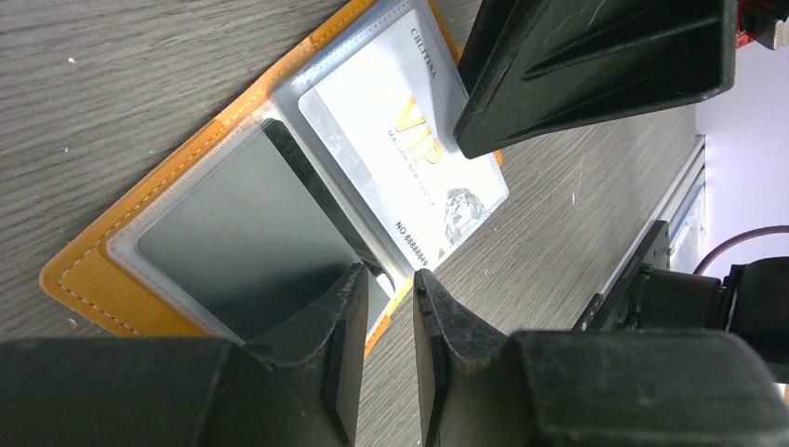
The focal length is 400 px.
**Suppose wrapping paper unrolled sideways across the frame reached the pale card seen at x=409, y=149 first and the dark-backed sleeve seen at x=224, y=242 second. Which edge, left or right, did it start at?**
Right

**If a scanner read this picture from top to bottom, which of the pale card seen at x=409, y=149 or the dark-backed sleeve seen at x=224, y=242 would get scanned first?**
The pale card

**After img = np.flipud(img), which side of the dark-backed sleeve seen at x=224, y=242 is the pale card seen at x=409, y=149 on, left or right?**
Right

